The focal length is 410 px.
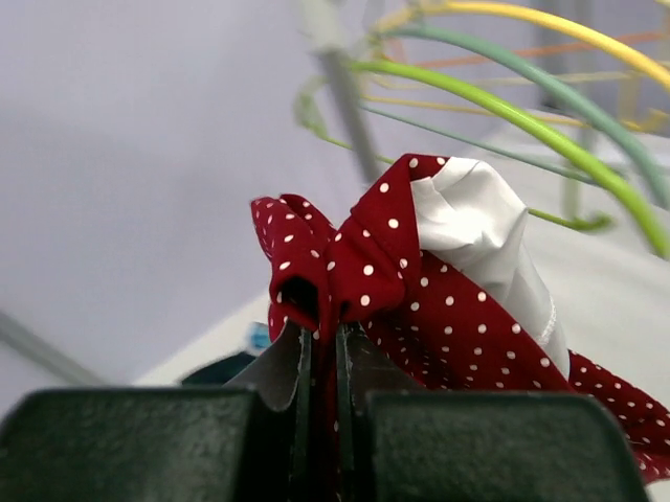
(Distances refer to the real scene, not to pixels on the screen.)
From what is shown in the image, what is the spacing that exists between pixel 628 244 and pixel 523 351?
59.7cm

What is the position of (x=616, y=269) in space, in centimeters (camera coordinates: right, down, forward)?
(40.5, 2.1, 58.5)

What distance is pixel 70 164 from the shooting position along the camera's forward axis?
0.614 m

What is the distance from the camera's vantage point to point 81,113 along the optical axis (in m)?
0.590

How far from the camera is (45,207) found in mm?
627

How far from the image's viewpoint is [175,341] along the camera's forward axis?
85.0 centimetres

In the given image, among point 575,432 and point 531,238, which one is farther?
point 531,238

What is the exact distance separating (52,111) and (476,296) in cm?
66.1

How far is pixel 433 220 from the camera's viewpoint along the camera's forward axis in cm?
14.0

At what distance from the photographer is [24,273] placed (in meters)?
0.659

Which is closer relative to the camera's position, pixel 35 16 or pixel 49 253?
pixel 35 16

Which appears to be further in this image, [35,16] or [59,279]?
[59,279]

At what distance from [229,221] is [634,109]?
2.862 ft

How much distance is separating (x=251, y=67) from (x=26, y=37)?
29.8 cm

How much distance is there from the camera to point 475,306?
14.2 centimetres

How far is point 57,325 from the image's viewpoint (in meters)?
0.726

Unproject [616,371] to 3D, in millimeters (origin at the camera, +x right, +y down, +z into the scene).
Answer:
(341, 143, 493)
